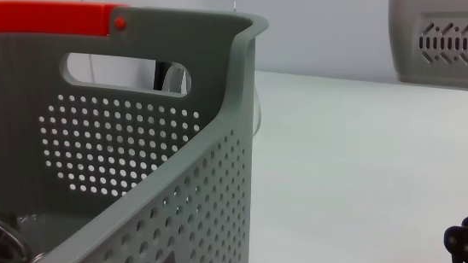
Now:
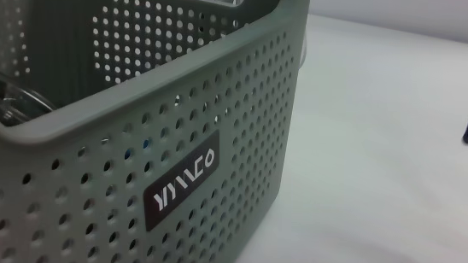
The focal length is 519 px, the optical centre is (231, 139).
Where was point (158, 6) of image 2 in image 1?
[105, 101]
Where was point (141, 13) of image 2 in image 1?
[88, 109]
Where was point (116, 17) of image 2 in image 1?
[63, 115]
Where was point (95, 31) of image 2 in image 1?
[43, 130]
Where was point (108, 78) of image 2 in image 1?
[60, 174]
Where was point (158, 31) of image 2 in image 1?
[107, 125]
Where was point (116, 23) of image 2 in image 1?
[64, 121]
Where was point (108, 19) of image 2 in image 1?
[55, 117]
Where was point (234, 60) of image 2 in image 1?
[181, 178]
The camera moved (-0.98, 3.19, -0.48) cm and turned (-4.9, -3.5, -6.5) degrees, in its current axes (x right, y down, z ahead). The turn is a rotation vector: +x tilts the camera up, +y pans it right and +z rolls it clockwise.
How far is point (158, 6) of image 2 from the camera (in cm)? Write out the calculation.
In image 1: (105, 101)
Lens distortion: small
Without the rotation = (105, 101) rotated by (4.9, 3.5, 6.5) degrees = (144, 45)
Disparity in y = 45 - 6 = 39 px
Pixels from centre = 45 - 139 = -94 px
Depth = (focal length * move down - pixels from centre * move ahead) / disparity = (519 * 3.19 - (-94) * (-0.48)) / 39 = (1655.61 - 45.12) / 39 = 1610.49 / 39 = 41.3 cm
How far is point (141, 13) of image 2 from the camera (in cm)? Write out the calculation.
In image 1: (88, 109)
Lens distortion: small
Without the rotation = (88, 109) rotated by (4.9, 3.5, 6.5) degrees = (127, 51)
Disparity in y = 51 - 13 = 38 px
Pixels from centre = 51 - 139 = -88 px
Depth = (focal length * move down - pixels from centre * move ahead) / disparity = (519 * 3.19 - (-88) * (-0.48)) / 38 = (1655.61 - 42.24) / 38 = 1613.37 / 38 = 42.5 cm
